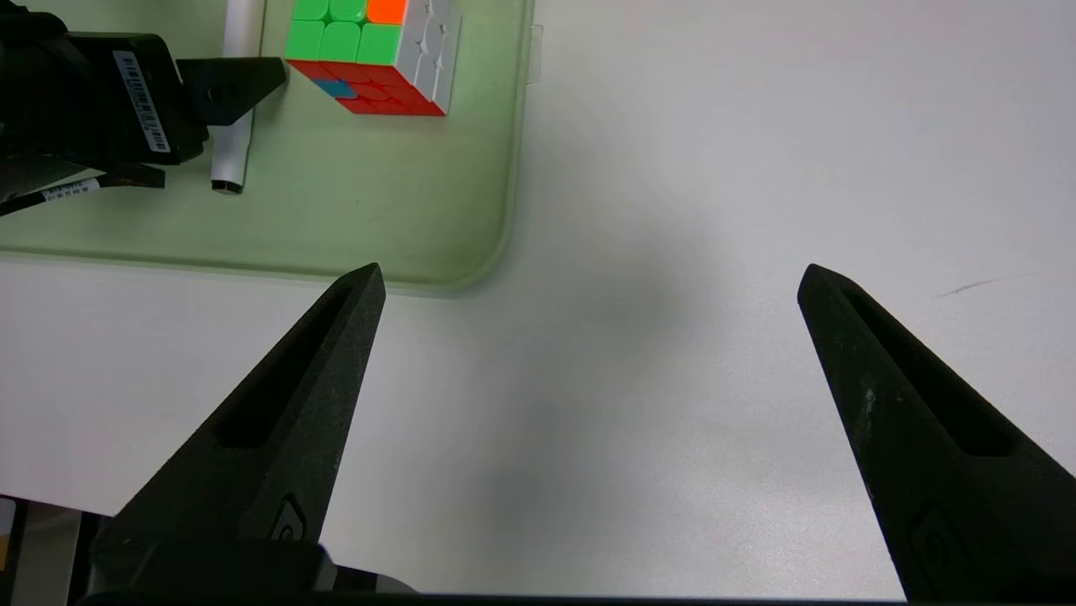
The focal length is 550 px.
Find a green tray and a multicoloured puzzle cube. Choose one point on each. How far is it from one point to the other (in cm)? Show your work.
Green tray: pixel (379, 188), depth: about 28.5 cm
Multicoloured puzzle cube: pixel (371, 47), depth: about 22.9 cm
Difference across the image: about 4.9 cm
Depth difference = 28.5 - 22.9 = 5.6 cm
Distance = sqrt(difference across the image^2 + depth difference^2) = sqrt(4.9^2 + 5.6^2) = 7.4 cm
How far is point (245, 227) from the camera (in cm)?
30.1
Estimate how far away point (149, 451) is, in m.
0.304
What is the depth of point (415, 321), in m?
0.276
